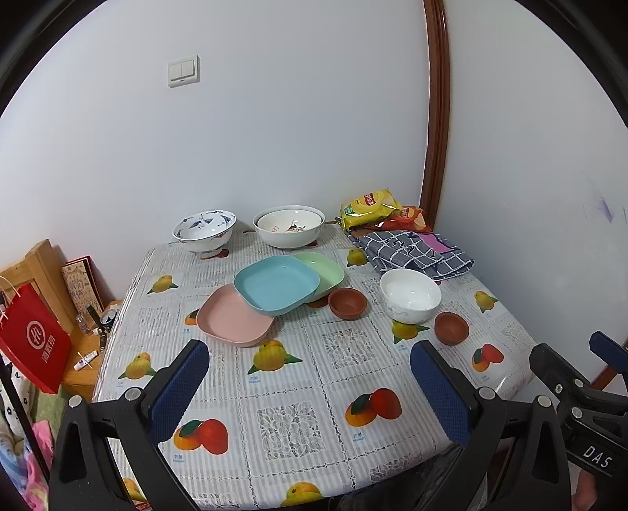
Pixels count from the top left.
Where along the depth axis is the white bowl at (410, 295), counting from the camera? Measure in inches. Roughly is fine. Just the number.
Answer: 18
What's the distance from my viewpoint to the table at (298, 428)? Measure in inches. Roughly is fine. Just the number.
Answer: 11
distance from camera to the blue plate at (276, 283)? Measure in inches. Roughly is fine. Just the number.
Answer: 18
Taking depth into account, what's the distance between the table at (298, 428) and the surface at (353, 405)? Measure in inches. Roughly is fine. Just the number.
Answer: 3
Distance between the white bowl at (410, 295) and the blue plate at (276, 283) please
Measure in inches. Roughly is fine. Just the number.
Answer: 11
